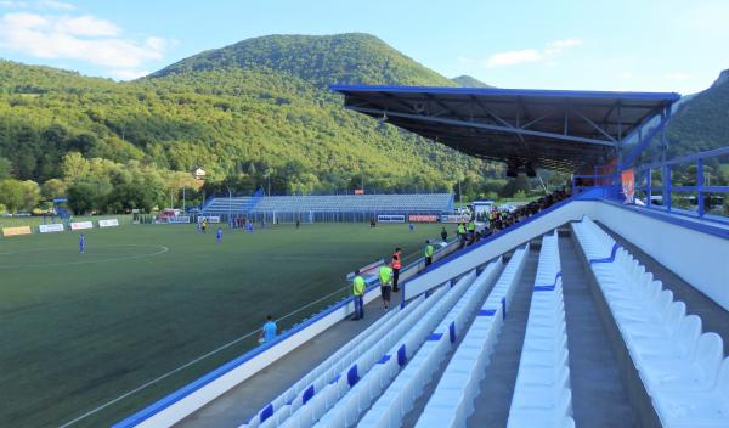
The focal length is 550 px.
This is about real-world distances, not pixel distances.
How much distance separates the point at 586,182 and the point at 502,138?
23.9 ft

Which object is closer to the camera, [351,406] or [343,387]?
[351,406]

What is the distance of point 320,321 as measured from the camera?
38.7 ft

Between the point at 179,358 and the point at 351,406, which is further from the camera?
the point at 179,358

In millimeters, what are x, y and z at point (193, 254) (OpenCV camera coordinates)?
(-10103, 2409, 32375)

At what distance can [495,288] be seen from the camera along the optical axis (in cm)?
1005

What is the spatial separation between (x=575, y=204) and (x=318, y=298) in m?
8.87

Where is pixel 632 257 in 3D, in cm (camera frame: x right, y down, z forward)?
(393, 63, 803)

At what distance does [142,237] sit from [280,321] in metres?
35.1

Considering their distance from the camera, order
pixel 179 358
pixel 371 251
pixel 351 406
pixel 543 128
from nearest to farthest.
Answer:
pixel 351 406 < pixel 179 358 < pixel 543 128 < pixel 371 251

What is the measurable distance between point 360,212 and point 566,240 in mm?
49509

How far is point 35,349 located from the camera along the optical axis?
42.2ft

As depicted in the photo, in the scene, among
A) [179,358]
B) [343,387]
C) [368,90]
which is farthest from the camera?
[368,90]

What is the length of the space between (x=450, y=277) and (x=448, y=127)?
6.47 metres

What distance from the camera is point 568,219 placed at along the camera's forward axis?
17438 mm

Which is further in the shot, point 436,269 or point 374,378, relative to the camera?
point 436,269

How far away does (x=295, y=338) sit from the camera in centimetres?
1049

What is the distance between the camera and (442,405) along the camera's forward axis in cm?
459

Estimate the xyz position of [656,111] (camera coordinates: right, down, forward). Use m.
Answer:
(8.46, -2.97, 15.84)

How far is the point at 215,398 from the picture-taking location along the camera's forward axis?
805 centimetres

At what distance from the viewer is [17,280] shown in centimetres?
2400

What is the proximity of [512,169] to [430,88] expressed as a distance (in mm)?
20555

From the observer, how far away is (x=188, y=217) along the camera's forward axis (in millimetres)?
71688
